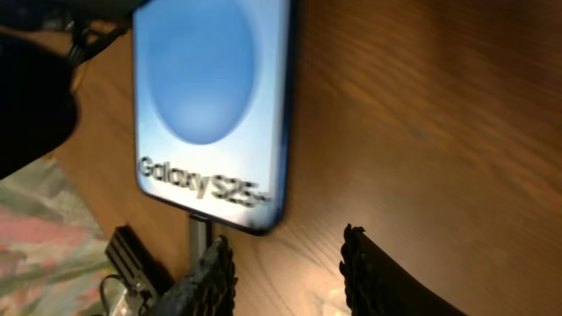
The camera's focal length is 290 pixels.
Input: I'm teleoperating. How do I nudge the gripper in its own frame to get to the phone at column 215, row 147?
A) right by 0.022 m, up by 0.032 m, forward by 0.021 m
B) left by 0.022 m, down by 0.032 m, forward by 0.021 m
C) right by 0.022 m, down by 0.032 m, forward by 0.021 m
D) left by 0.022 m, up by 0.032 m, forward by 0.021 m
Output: D
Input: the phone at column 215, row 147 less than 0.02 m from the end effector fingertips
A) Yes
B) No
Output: B
